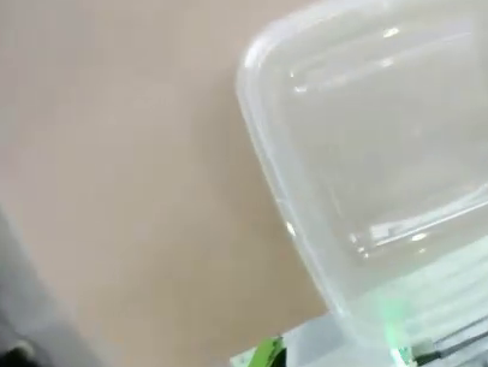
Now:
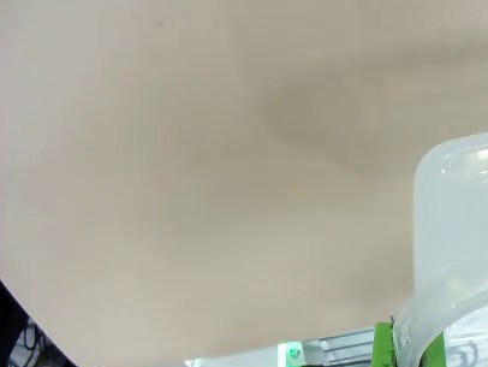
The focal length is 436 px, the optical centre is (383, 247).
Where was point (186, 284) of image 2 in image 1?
[308, 180]
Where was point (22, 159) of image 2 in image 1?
[102, 35]
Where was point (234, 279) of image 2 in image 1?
[370, 161]
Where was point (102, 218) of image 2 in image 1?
[203, 95]
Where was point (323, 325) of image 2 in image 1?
[470, 219]
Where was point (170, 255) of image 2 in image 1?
[289, 137]
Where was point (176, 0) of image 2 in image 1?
out of view
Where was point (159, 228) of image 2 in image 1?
[279, 96]
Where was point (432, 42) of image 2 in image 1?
out of view
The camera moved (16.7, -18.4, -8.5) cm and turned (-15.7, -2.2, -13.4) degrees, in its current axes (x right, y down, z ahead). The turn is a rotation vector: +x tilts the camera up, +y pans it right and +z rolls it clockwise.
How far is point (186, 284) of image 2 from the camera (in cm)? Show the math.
Same point in image 1: (308, 180)
Lens distortion: too large to triangulate
Depth: about 39.0 cm
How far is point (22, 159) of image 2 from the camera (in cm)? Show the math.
Same point in image 1: (102, 35)
Lens distortion: too large to triangulate
Depth: about 28.4 cm
